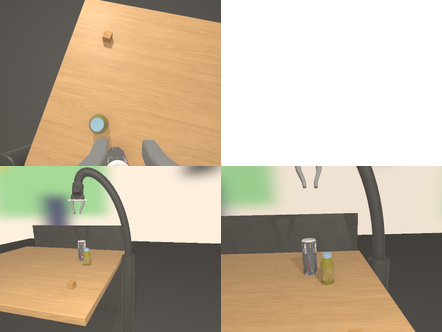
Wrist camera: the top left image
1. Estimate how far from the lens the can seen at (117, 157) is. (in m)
0.268
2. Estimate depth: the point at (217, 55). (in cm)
45.0
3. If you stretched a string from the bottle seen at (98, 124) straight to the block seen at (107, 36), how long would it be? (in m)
0.290
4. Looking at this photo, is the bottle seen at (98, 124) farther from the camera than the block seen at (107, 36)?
no
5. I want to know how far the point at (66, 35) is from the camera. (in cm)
126.1
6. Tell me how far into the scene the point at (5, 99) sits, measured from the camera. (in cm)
110.0
